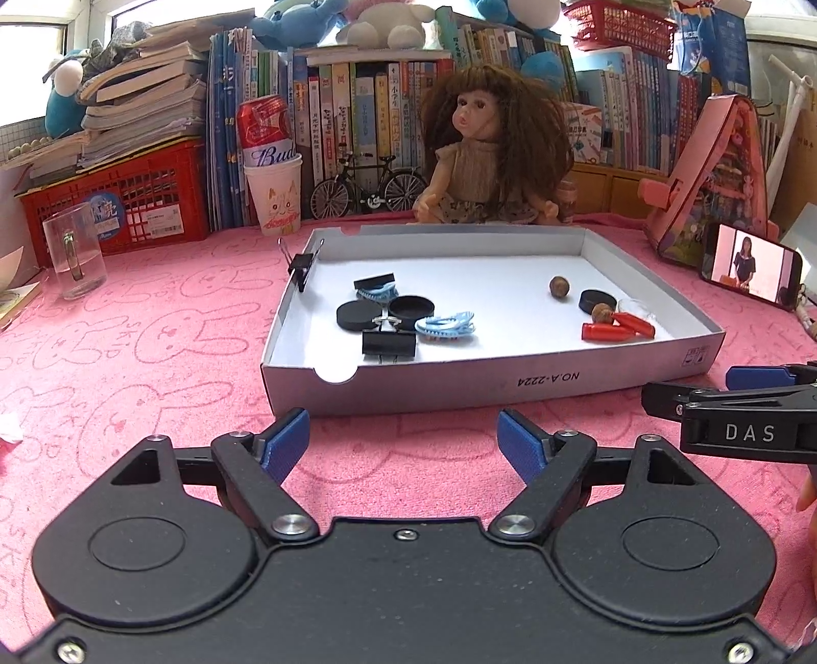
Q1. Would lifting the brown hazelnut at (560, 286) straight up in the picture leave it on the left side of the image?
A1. No

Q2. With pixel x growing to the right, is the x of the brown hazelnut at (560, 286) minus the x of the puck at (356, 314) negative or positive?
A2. Positive

